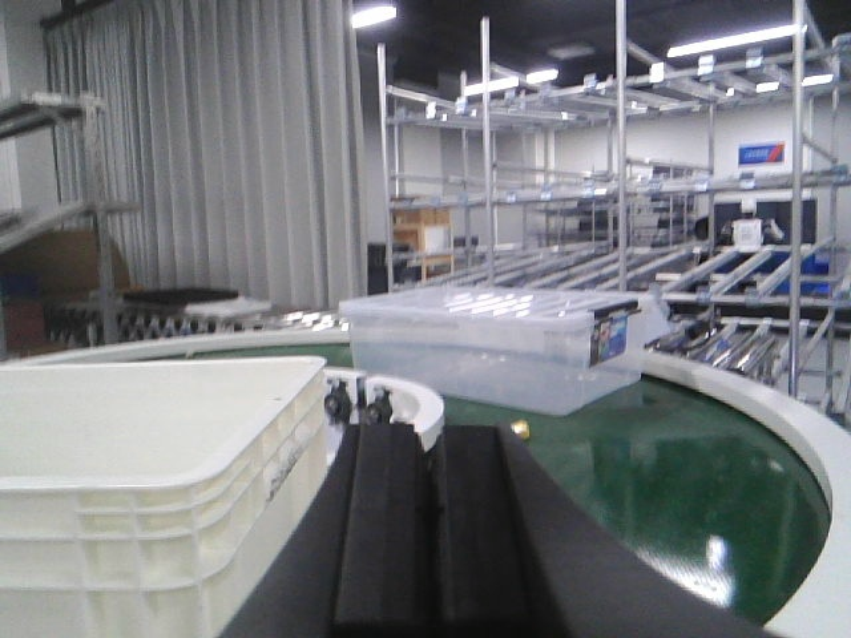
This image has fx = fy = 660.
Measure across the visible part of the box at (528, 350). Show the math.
Physical span ≈ 61.8 cm
Opposite edges: (351, 343), (640, 356)
Span in the image = √((640 − 351)² + (356 − 343)²) = 289 px
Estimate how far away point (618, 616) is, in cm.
7.0
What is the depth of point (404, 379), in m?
1.40
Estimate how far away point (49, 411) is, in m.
0.58
